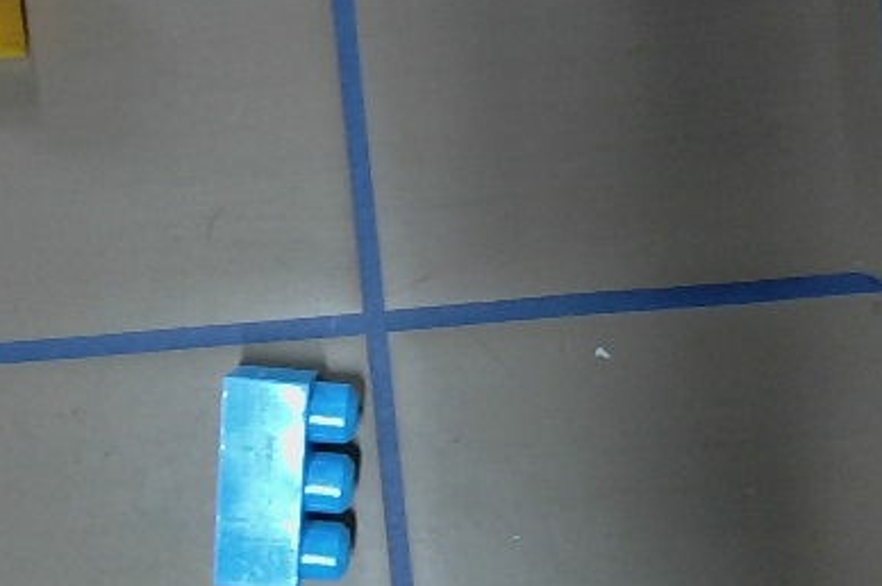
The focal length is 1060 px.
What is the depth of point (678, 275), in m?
0.486
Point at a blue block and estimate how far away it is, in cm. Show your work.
Pixel: (273, 482)
Opposite edges: (219, 475), (350, 484)
Size in pixels = √((350 − 219)² + (484 − 475)²) = 131 px
True size ≈ 5.8 cm
Depth = focal length × true size / size in pixels = 1060 × 5.8 / 131 = 46.9 cm
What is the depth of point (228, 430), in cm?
47.1
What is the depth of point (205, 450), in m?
0.507
